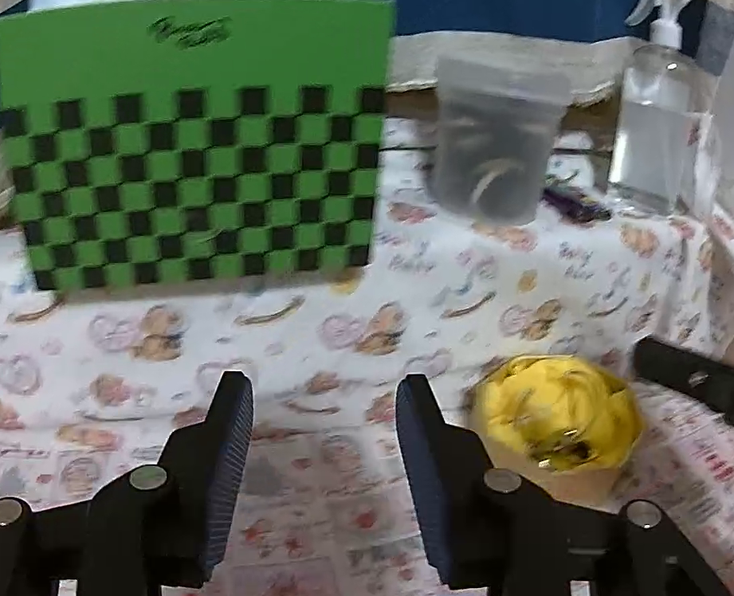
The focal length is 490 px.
So how far away from us is the box at (557, 429) in this picture?
Answer: 32.3 cm.
How far into the scene is the surface at (335, 564), counting from the camera?
Answer: 24.3 cm.
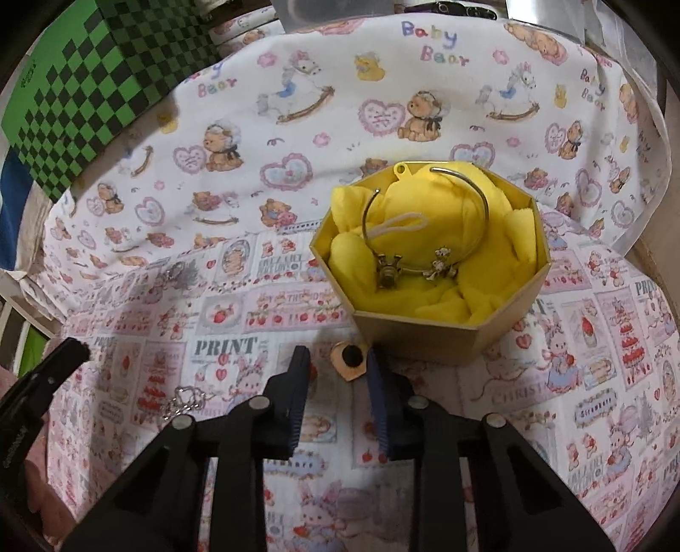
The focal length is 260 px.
So how far away from us is the gold box at (425, 336) in this picture?
Answer: 9.7 cm.
How far into the scene is the surface at (184, 88), counting from the camera?
Answer: 10.4 cm.
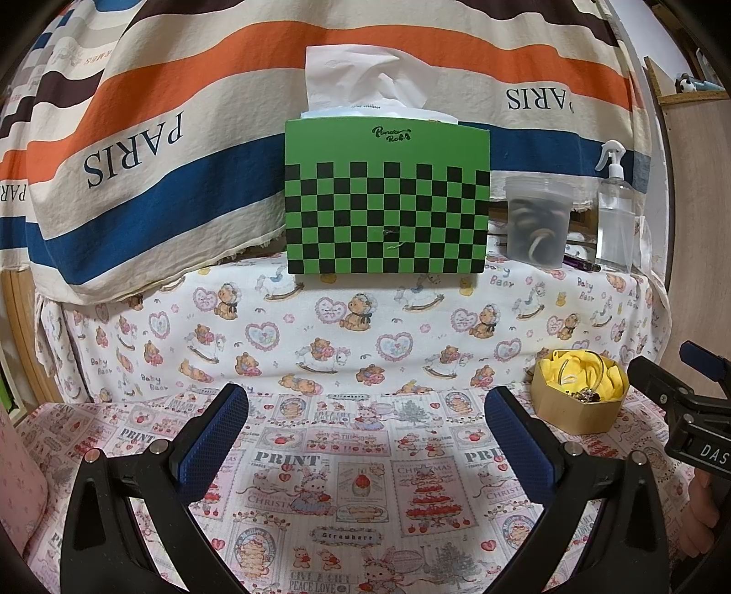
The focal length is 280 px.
So how far away from us is the box at (578, 411) in this picture?
Answer: 19.4 cm.
How far into the scene is the surface at (465, 204), counting from the camera?
Answer: 21.5 cm.
